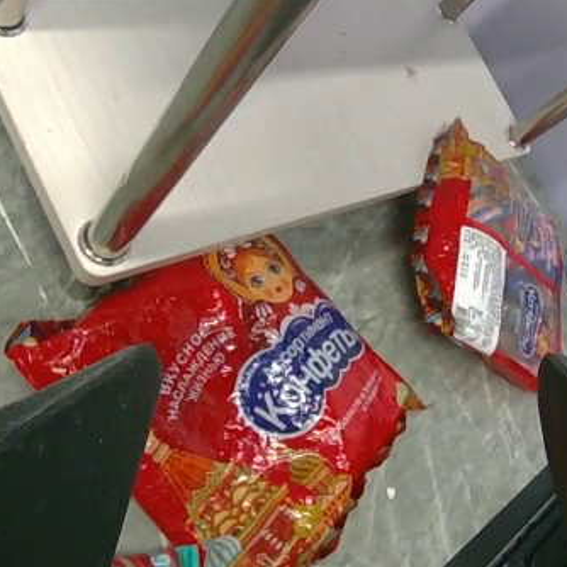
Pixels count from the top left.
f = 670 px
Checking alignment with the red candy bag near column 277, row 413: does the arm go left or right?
left
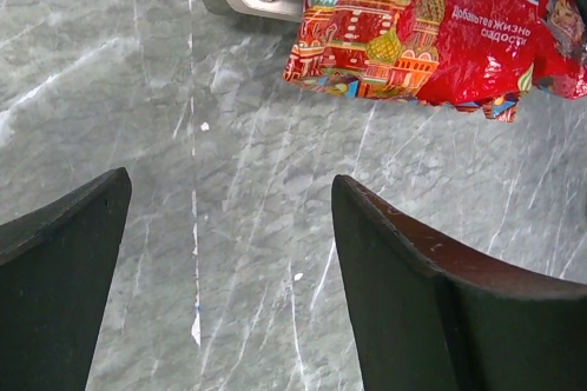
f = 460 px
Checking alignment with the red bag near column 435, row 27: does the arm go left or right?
right
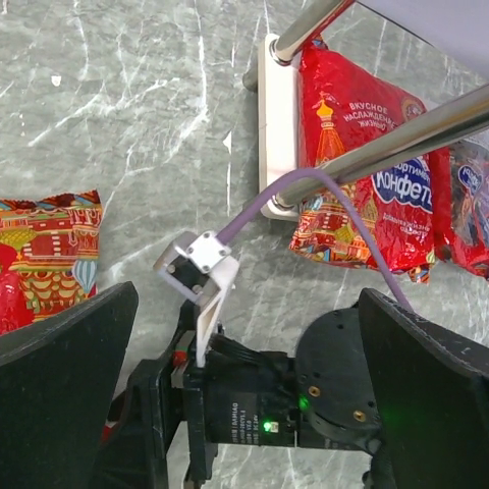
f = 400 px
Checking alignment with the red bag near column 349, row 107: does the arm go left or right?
right
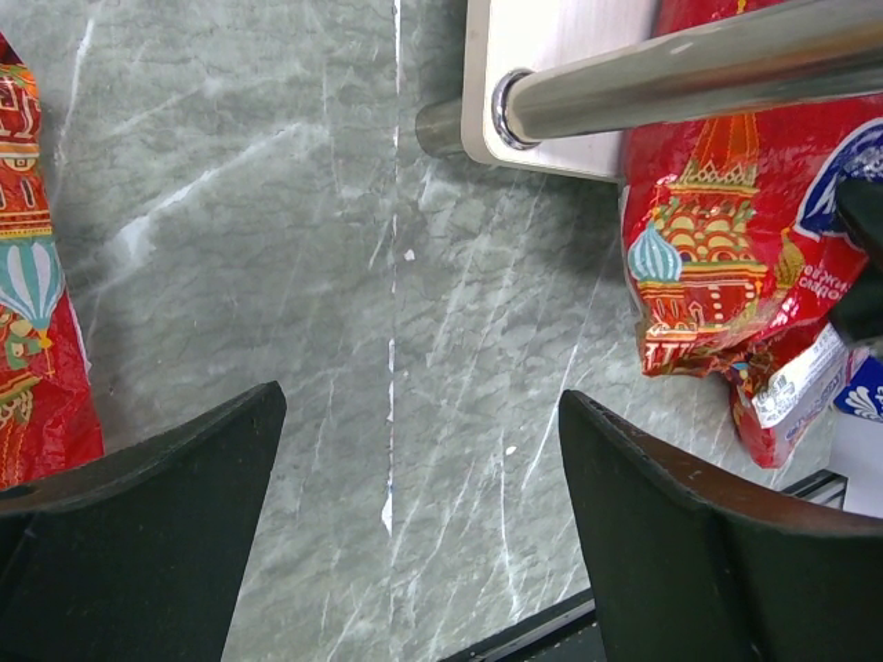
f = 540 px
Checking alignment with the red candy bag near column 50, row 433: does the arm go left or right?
left
